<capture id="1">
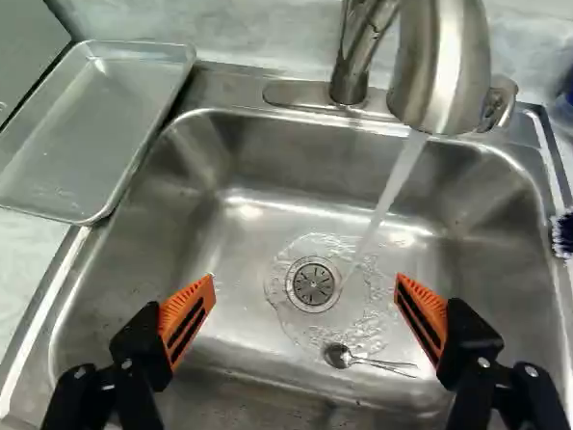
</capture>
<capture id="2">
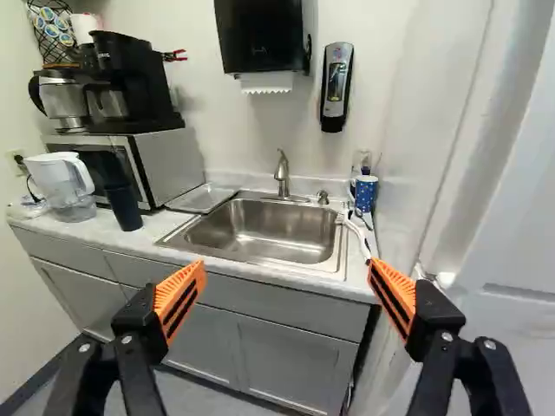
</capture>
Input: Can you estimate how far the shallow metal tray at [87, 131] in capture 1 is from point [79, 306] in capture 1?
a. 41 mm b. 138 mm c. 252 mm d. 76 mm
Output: c
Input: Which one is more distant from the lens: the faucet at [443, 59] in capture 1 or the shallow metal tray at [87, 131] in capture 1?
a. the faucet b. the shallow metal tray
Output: b
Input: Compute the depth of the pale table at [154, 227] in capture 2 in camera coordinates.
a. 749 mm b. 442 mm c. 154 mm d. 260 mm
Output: a
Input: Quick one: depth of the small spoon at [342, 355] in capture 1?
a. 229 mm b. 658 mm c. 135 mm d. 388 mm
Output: d
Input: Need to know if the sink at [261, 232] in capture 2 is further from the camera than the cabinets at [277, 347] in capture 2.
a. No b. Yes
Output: b
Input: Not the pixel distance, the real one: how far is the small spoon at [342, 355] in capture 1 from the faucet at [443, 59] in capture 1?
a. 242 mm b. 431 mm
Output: b
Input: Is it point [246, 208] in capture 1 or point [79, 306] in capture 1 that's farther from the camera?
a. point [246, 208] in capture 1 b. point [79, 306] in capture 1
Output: a
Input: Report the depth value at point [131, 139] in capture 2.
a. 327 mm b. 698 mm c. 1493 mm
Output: b
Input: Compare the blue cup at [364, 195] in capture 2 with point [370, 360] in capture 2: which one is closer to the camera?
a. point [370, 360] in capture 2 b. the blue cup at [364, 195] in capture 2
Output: a
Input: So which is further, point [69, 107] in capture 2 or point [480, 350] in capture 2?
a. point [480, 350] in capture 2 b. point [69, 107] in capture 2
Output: b
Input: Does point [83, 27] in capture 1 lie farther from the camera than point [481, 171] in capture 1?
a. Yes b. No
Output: a
